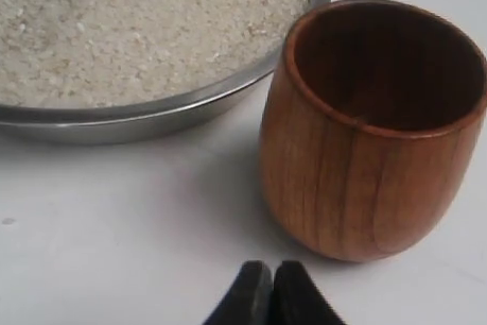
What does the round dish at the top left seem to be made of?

It seems to be made of shiny metal, perhaps stainless steel.

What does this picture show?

An empty-looking brown cup stands on a pale surface beside a round metal dish of pale grains that look like rice, with dark gripper tips at the bottom edge.

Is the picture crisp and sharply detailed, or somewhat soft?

It is somewhat soft, with blurry fine detail.

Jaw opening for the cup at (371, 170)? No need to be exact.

~3 inches

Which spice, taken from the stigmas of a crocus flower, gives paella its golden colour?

Saffron gives paella its golden colour.

